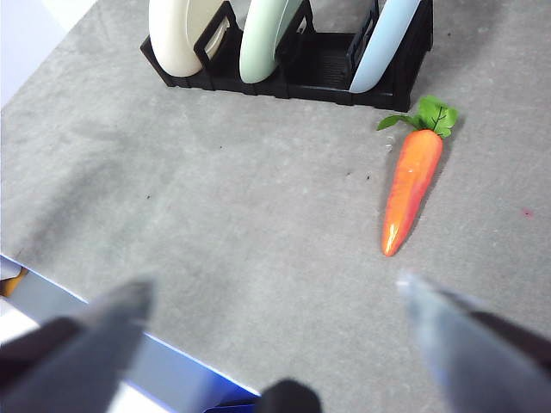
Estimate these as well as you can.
Moving sideways at a steady speed, the carrot would exit the picture slowest by heading which way, left or right?
A) right B) left
B
Is the carrot less or more of a hazard to an arm working on the left side of the view than to one on the right?
A) more B) less
B
